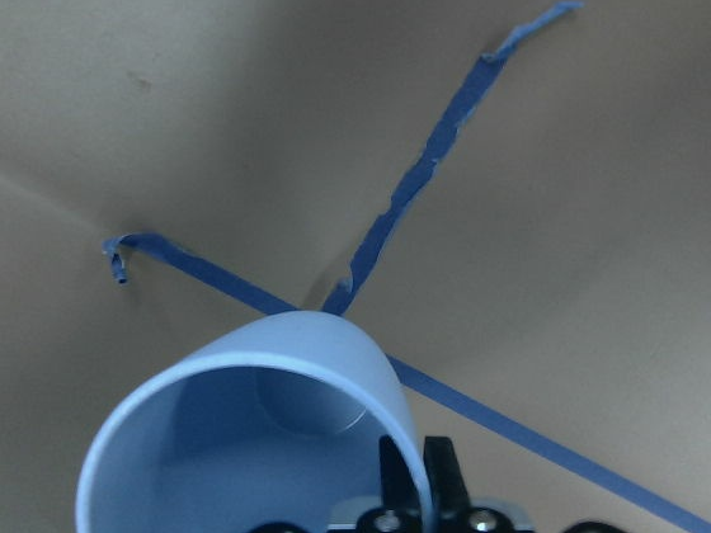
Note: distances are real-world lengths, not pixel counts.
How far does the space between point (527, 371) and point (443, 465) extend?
0.126 m

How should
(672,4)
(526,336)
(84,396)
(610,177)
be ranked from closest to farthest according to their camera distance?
(672,4)
(610,177)
(526,336)
(84,396)

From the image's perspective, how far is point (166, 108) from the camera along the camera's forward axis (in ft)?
0.719

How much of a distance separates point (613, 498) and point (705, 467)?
44 millimetres

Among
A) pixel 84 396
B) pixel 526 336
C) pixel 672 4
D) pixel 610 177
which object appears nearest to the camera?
pixel 672 4

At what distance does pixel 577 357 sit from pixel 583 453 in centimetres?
5.2

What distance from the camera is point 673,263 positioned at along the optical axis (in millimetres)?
234

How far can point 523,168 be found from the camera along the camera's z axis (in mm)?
222

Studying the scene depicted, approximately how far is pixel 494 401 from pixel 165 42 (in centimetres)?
19.8

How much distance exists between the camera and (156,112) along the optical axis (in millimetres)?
220

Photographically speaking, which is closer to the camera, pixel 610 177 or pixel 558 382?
pixel 610 177

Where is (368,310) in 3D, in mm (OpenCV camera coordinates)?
(6, 18, 246)

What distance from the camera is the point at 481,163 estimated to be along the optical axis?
8.73 inches

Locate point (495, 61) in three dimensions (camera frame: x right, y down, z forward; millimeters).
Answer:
(50, -73, 208)

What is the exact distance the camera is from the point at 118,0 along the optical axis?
0.676 feet

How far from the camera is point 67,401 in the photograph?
0.270m

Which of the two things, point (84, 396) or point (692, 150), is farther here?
point (84, 396)

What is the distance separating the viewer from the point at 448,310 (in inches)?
9.65

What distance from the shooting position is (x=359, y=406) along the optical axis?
24.2cm

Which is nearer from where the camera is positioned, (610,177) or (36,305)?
(610,177)

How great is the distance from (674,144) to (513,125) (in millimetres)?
61

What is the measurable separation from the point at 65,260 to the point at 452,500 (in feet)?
0.627

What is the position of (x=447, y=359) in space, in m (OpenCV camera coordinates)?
(0.040, 0.040, 0.254)
